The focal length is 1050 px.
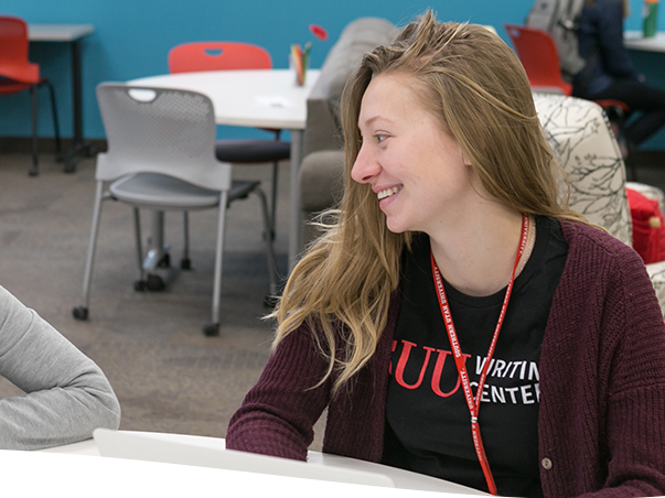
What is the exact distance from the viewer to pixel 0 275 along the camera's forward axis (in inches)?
158

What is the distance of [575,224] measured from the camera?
1.30 m

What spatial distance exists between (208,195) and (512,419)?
238cm

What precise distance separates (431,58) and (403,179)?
14 cm

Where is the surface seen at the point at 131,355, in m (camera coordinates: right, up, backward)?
(-0.63, -0.33, -3.25)

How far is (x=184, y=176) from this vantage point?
3.46 meters

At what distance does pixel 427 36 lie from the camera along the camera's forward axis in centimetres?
124

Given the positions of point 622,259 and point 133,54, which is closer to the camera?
point 622,259

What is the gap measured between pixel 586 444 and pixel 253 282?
9.77 feet

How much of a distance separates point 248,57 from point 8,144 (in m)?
2.36

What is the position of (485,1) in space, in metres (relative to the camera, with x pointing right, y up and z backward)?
(0.93, 1.52, -6.57)

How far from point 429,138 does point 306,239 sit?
7.05 feet

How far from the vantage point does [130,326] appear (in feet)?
11.6

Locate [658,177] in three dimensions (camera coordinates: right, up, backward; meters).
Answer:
(1.90, 0.42, -6.37)

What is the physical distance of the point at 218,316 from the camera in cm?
360

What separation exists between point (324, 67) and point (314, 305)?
9.02 ft

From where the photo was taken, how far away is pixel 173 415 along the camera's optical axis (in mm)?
2802

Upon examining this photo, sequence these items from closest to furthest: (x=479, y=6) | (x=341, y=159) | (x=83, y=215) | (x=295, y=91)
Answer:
(x=341, y=159) → (x=295, y=91) → (x=83, y=215) → (x=479, y=6)

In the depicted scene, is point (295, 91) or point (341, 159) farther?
point (295, 91)

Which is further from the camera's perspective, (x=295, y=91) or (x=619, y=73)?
(x=619, y=73)

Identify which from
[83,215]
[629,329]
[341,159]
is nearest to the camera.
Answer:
[629,329]

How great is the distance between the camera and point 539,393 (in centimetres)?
123

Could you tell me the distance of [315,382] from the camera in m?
1.30
